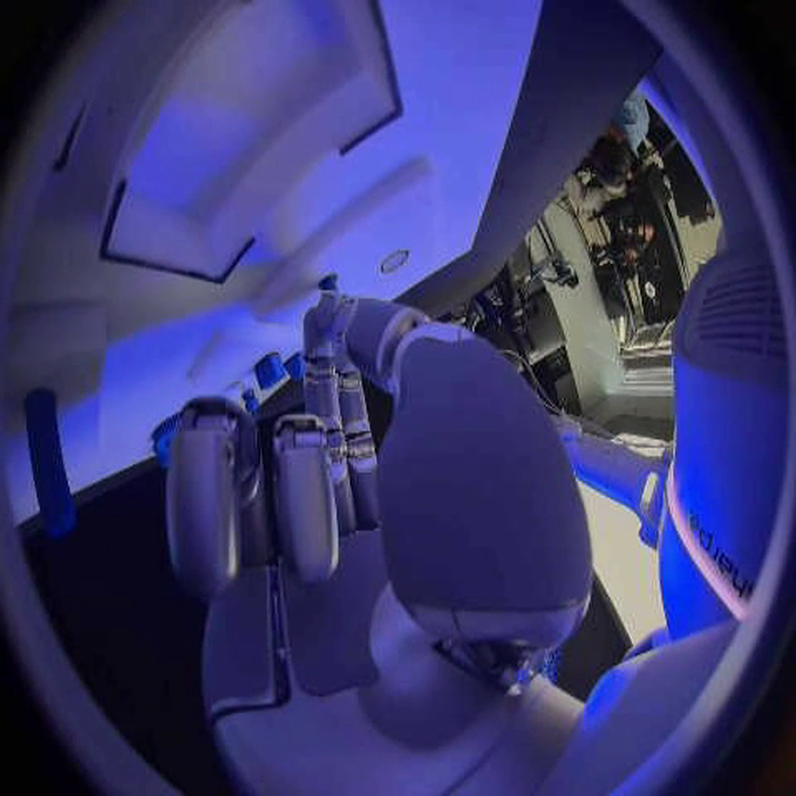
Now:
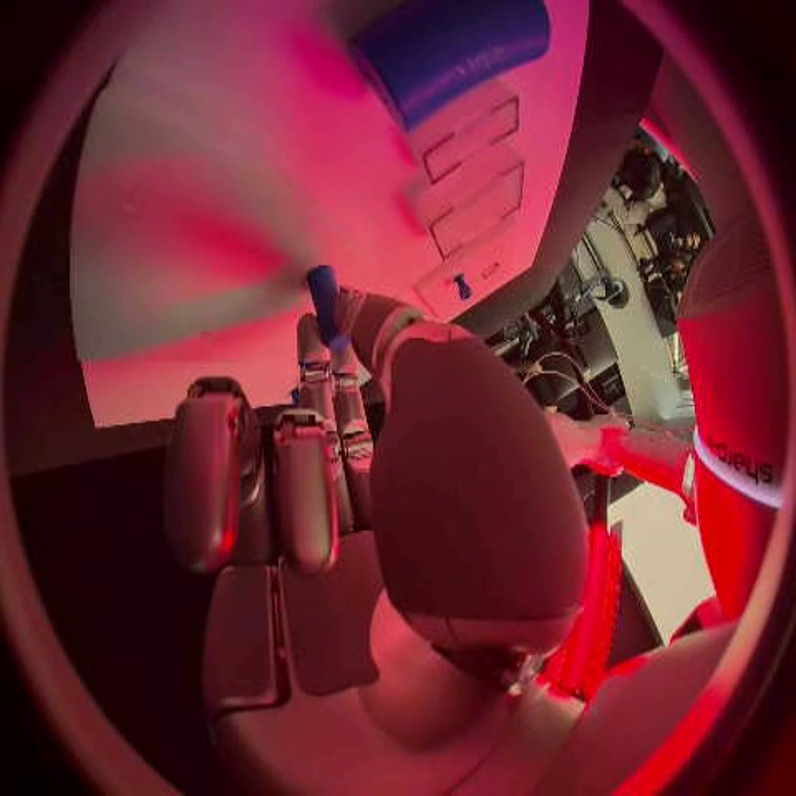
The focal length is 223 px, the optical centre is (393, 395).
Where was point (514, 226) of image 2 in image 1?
[429, 184]
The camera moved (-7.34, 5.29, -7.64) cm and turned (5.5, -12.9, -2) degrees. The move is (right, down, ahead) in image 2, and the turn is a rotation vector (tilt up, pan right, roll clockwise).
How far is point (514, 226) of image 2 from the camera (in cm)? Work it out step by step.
Same point in image 1: (429, 184)
Lens distortion: too large to triangulate
Estimated depth ≈ 17.2 cm
